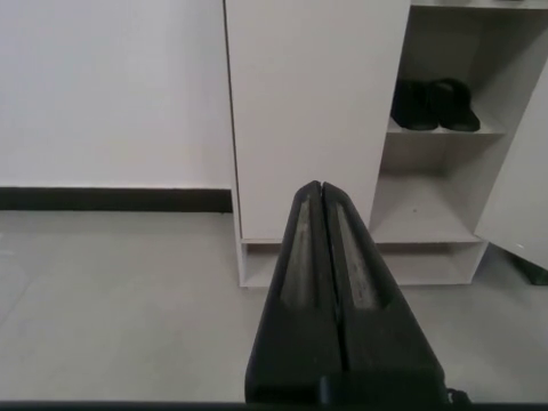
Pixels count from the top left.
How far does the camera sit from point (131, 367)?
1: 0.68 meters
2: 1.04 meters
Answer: 1
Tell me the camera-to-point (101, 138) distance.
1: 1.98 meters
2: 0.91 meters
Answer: 2
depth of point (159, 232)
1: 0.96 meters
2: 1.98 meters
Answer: 1
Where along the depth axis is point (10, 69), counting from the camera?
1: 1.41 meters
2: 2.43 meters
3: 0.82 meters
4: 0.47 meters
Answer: 3
